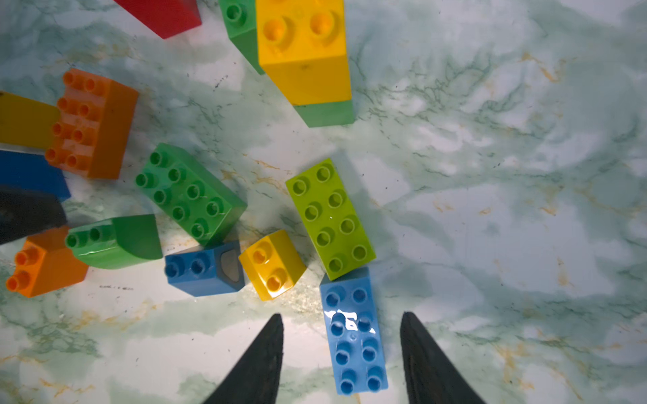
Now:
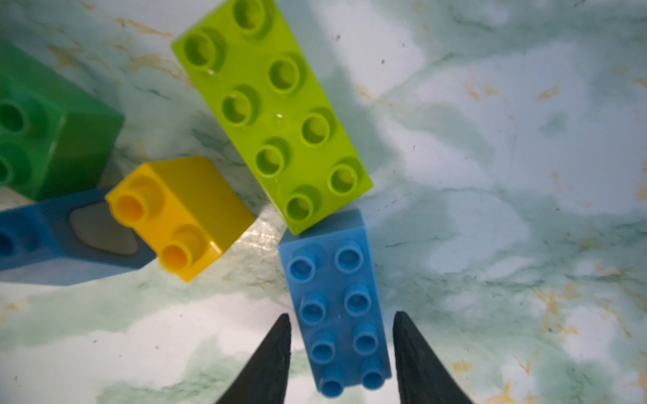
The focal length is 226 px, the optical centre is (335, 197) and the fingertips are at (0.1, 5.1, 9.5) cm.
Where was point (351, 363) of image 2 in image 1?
[360, 370]
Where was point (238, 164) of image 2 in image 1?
[301, 235]
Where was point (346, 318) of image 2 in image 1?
[357, 335]
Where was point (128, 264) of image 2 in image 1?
[234, 287]
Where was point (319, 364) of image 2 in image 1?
[339, 367]
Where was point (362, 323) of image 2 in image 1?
[367, 340]
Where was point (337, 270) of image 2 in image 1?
[352, 302]
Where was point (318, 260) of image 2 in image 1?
[341, 295]
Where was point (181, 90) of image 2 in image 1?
[278, 194]
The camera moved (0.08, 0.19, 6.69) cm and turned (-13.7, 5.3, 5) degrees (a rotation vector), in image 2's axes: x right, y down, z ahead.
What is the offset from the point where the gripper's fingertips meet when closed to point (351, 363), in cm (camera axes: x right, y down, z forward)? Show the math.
Same point in image 1: (360, 370)
Lens distortion: small
With the camera's turn undone = (360, 370) rotated by (13.7, -5.3, -5) degrees = (348, 294)
Shift in y = 294 − 363 = -69 px
Pixels from centre = 294 − 197 = 97 px
Depth = (focal length × move down − pixels from centre × move ahead) / shift = (226 × 0.19 − 97 × 6.69) / (-69) = (42.94 − 648.93) / (-69) = -605.99 / (-69) = 8.8 cm
Right of the camera ≈ 0.6 cm
Down from the camera ≈ 6.0 cm
Offset = (right, down, depth) − fingertips = (0.6, 6.0, 8.8) − (0.1, 5.1, 9.5) = (0.5, 0.9, -0.7) cm
Is that point where the fingertips would close? yes
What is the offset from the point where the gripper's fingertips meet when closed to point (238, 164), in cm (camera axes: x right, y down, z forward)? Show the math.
Same point in image 1: (301, 235)
Lens distortion: small
With the camera's turn undone = (301, 235) rotated by (13.7, -5.3, -5) degrees = (281, 185)
Shift in x = 281 − 238 = 43 px
Pixels from centre = 281 − 335 = -54 px
Depth = (focal length × move right − pixels from centre × move ahead) / shift = (226 × 0.08 − (-54) × 6.69) / 43 = (18.08 − (-361.26)) / 43 = 379.34 / 43 = 8.8 cm
Right of the camera = (x − centre x) × depth / focal length = (238 − 335) × 8.8 / 226 = -3.8 cm
Down from the camera = (y − centre y) × depth / focal length = (164 − 197) × 8.8 / 226 = -1.3 cm
Offset = (right, down, depth) − fingertips = (-3.8, -1.3, 8.8) − (0.1, 5.1, 9.5) = (-3.9, -6.4, -0.7) cm
Is that point where the fingertips would close? no
